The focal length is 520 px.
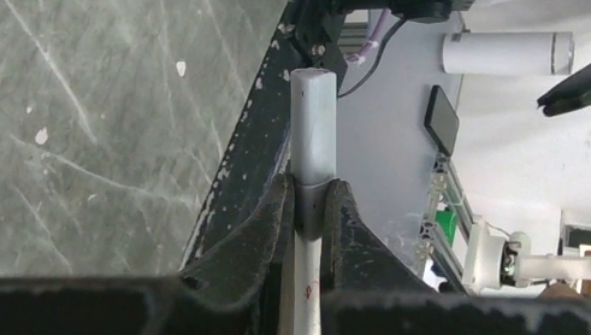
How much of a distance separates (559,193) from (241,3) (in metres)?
1.984

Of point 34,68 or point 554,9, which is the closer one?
point 34,68

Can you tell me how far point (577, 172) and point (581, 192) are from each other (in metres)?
0.169

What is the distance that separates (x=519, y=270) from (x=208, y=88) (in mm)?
825

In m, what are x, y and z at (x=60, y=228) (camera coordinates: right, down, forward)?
(-0.125, 0.032, 0.292)

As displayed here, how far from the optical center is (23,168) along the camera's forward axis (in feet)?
0.888

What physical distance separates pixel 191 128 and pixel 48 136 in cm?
10.5

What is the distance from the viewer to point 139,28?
0.319 metres

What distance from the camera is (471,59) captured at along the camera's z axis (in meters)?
0.837

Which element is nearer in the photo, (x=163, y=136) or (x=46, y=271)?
(x=46, y=271)

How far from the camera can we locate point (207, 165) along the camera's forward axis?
387 mm

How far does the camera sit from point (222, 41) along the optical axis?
1.266ft

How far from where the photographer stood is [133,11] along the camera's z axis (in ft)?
1.031

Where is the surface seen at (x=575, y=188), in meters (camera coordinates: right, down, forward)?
(1.083, 0.083, 1.928)

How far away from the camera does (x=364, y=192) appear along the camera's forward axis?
63.8 cm

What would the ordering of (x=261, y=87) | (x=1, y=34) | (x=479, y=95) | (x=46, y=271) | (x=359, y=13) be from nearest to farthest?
(x=1, y=34) → (x=46, y=271) → (x=261, y=87) → (x=359, y=13) → (x=479, y=95)

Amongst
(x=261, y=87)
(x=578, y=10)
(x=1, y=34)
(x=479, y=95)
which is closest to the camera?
(x=1, y=34)

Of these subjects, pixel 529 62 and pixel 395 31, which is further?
pixel 529 62

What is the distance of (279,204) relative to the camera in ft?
0.381

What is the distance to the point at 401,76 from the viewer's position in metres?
0.711

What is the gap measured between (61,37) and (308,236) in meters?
0.217

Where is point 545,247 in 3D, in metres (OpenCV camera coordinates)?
(1.133, 0.362, 2.289)

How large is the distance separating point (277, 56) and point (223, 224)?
0.150 m
